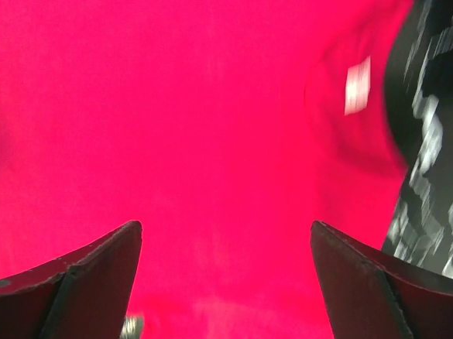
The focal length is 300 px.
Prompt: how far till the fingertips are even with the red cloth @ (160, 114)
A) 30 cm
B) 19 cm
Response: B)

Prompt: Need the left-right offset of the red cloth wrt the fingertips.
A) 7 cm right
B) 7 cm left
Response: B)

